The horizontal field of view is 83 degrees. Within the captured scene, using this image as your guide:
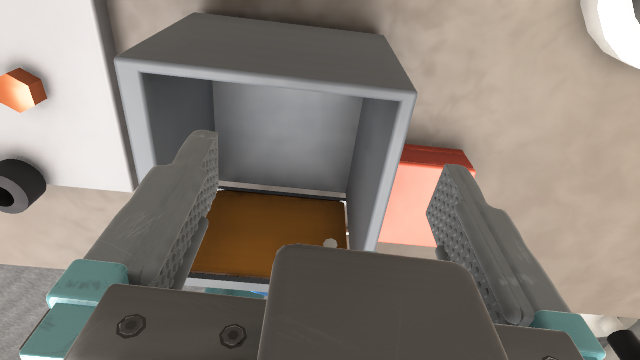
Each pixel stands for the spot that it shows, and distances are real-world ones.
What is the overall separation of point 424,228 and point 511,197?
0.126 meters

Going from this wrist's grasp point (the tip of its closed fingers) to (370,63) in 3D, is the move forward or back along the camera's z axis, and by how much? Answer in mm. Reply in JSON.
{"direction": "forward", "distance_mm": 89}

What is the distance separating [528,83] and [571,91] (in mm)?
47

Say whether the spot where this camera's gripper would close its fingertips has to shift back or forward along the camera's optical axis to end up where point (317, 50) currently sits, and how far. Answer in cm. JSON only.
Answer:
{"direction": "forward", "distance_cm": 10.2}

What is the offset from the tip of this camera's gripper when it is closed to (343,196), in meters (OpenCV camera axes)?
(0.025, 0.023, 0.292)

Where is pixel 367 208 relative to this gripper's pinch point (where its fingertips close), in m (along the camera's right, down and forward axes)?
(0.033, 0.024, 0.123)

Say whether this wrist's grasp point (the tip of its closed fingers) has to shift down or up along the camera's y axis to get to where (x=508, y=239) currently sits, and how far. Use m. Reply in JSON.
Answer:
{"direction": "down", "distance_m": 0.021}

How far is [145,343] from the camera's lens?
0.202ft

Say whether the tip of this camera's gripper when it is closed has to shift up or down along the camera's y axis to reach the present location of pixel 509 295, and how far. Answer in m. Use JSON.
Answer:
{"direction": "down", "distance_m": 0.033}

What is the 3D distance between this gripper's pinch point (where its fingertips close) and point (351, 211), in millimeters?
212

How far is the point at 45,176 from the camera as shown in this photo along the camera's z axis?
1.342ft

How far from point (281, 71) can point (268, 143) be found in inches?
7.46

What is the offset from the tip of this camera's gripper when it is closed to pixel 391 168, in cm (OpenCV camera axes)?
(4.3, -0.5, 8.1)

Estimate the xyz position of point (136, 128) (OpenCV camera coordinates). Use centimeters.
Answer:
(-11.4, -3.2, 22.6)

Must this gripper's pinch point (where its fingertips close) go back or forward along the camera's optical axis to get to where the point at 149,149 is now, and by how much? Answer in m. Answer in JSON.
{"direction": "forward", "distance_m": 0.076}

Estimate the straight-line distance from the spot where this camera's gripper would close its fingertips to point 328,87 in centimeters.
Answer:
7.2

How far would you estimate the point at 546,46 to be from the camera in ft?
1.141

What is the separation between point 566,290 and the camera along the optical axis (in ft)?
1.775

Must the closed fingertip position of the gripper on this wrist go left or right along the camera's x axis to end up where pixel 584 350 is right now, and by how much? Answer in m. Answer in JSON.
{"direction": "right", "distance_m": 0.057}

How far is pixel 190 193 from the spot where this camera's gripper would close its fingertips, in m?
0.063
